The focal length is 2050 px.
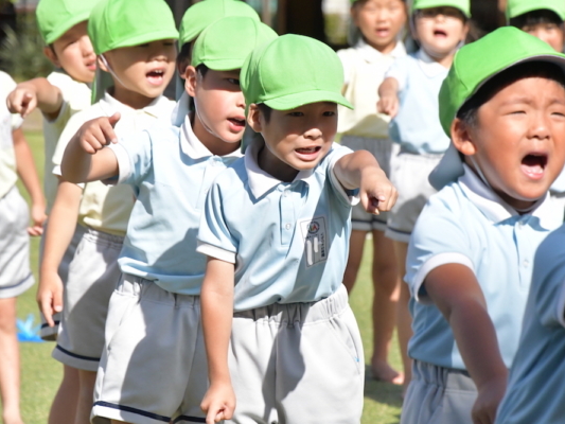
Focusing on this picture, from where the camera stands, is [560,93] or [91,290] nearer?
[560,93]

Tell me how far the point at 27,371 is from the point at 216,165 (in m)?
4.49

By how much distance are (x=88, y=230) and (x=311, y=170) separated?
212 centimetres

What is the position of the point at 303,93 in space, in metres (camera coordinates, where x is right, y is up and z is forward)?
(0.06, 0.33, 5.77)

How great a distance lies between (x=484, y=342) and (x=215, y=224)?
4.56ft

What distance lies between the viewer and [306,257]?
611 cm

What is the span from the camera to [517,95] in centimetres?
560

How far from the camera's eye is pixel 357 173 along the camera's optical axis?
5.68 metres

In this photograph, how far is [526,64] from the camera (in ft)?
18.6

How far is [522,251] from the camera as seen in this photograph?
5.70m

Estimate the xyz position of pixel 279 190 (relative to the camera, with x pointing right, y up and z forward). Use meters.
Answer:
(-0.01, 0.06, 6.05)

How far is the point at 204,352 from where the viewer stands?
6.82 meters

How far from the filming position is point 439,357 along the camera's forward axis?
579cm

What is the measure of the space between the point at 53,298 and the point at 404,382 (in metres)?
3.06

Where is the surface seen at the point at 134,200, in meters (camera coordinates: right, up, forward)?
(-0.56, 0.04, 7.80)

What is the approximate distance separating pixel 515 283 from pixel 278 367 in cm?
88

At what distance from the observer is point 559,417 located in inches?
175

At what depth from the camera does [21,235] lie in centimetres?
992

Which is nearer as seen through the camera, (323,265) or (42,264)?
(323,265)

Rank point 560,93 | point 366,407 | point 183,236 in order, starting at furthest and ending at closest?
point 366,407 > point 183,236 > point 560,93

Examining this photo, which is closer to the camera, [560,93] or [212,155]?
[560,93]

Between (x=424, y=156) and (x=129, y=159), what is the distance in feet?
12.8

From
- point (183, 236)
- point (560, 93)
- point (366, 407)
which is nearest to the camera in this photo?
point (560, 93)
